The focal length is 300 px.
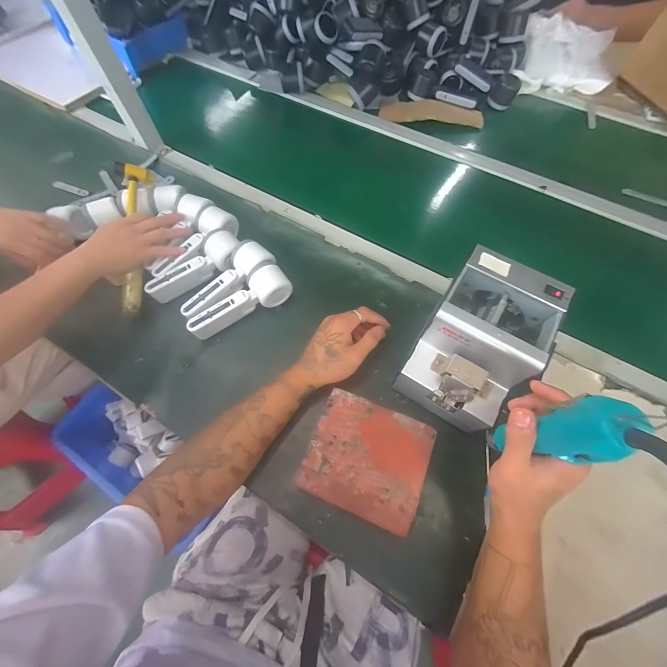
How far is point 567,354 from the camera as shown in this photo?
0.472 metres

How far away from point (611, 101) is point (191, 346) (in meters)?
1.182

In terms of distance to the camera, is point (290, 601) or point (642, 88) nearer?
point (290, 601)

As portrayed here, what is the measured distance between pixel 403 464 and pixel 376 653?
1.010 ft

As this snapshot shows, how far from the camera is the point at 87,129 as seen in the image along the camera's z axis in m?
0.694

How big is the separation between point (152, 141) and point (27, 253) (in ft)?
1.164

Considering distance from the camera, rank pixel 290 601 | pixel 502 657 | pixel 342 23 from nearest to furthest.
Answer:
1. pixel 502 657
2. pixel 290 601
3. pixel 342 23

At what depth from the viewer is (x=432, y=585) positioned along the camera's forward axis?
0.358 m

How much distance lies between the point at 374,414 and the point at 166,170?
2.103 ft

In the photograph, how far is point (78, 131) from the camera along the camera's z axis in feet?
2.341

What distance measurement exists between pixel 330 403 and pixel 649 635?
0.431 meters

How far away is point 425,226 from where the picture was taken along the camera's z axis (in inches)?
42.80

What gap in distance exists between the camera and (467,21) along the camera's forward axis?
29.54 inches

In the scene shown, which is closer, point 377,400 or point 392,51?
point 377,400

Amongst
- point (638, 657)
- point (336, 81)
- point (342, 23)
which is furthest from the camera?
point (336, 81)

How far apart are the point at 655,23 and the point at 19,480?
89.28 inches

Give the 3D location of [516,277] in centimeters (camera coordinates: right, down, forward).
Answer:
(21.7, -6.6, 36.0)

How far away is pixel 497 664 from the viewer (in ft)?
0.920

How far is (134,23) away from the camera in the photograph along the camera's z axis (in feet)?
2.550

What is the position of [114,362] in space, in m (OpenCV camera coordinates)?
(-0.328, 0.043, 0.455)

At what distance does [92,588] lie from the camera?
244mm

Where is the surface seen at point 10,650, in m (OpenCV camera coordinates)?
(-0.215, 0.212, 0.203)

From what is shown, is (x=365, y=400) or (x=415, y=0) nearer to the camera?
(x=365, y=400)
